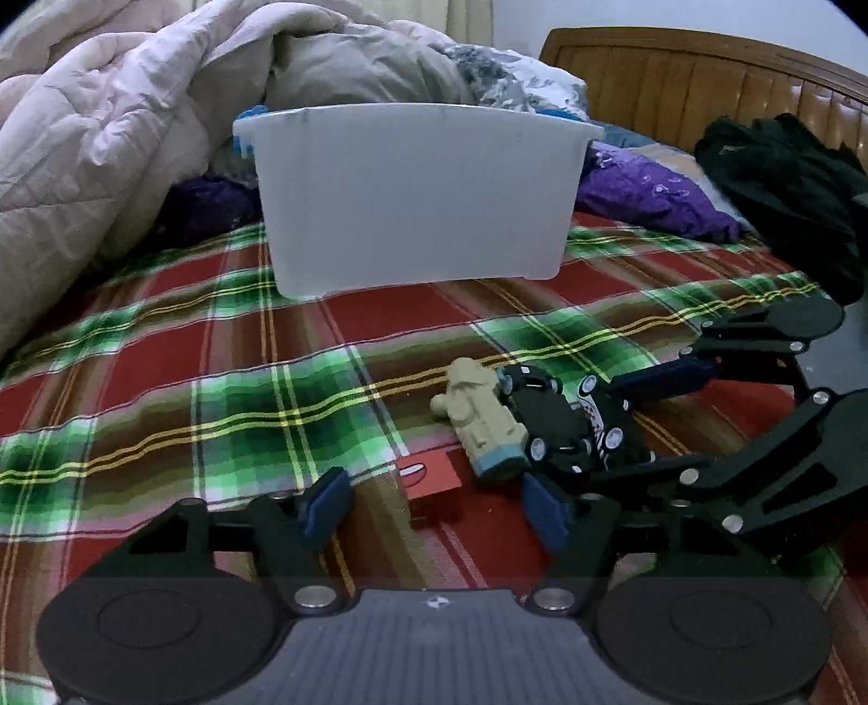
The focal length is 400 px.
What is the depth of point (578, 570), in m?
0.067
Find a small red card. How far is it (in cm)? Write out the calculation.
Pixel: (431, 475)
Endpoints: (421, 452), (442, 520)
Apparent size = sqrt((442 - 421)^2 + (520 - 452)^2) = 71 px
True size ≈ 2.8 cm
Depth = focal length * true size / apparent size = 400 * 2.8 / 71 = 15.8 cm
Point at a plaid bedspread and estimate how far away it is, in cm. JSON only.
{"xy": [163, 379], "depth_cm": 20.8}
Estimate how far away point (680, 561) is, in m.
0.062
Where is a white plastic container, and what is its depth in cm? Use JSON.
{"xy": [413, 194], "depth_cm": 25.6}
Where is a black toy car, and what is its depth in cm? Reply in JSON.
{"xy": [557, 422], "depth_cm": 16.6}
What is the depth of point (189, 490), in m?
0.150
